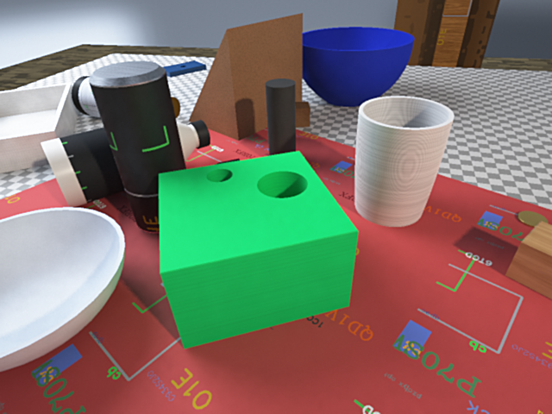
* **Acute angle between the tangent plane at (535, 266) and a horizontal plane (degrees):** 90 deg
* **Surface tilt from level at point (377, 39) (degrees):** 85 deg
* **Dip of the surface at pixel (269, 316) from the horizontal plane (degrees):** 90 deg
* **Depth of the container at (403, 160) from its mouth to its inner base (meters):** 0.090 metres
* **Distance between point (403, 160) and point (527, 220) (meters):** 0.136 metres
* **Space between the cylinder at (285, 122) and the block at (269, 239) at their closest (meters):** 0.096 metres
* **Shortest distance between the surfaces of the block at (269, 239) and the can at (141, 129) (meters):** 0.010 metres
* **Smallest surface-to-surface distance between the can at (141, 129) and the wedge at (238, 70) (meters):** 0.144 metres
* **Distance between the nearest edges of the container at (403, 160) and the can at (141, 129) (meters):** 0.144 metres
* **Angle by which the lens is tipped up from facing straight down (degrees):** 54 deg
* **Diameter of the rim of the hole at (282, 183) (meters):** 0.035 metres
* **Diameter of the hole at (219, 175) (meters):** 0.019 metres
